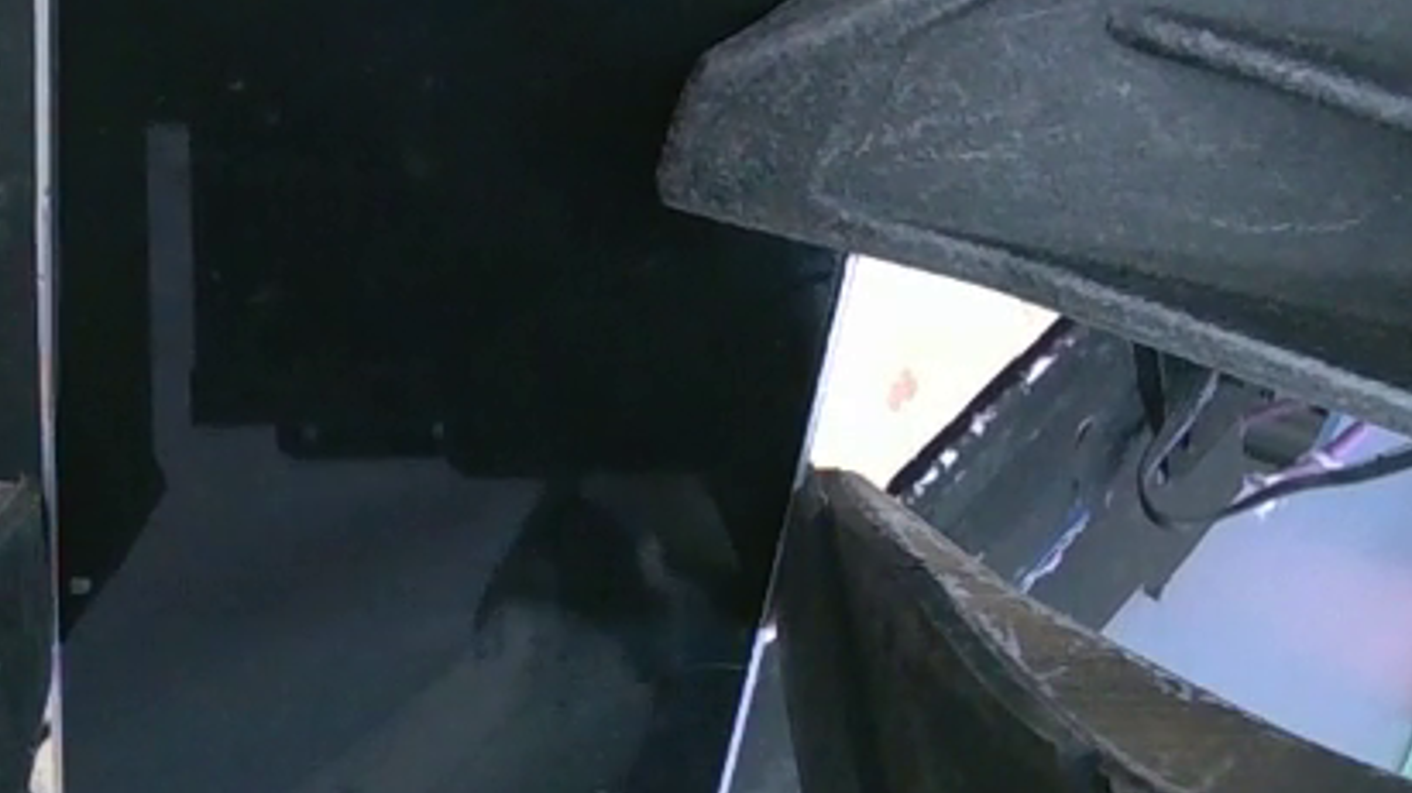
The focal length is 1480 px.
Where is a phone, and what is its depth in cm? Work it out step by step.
Position in the image: (427, 379)
Edge pixels: (43, 363), (802, 442)
Apparent size = √((802 − 43)² + (442 − 363)²) = 763 px
True size ≈ 6.9 cm
Depth = focal length × true size ÷ apparent size = 1480 × 6.9 ÷ 763 = 13.4 cm
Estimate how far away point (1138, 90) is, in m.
0.12
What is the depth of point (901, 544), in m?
0.12
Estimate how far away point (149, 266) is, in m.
0.13
